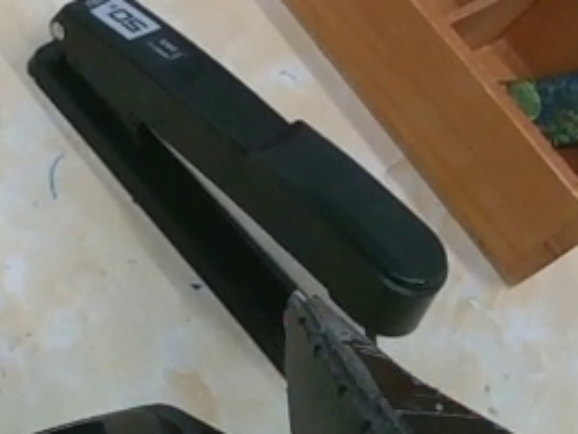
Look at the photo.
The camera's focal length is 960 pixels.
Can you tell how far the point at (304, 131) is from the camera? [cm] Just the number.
28.6
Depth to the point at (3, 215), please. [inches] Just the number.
11.4
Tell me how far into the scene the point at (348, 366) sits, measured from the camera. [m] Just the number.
0.115
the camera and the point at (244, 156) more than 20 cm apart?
yes
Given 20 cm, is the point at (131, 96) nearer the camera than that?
no
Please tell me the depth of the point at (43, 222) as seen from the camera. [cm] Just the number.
29.5
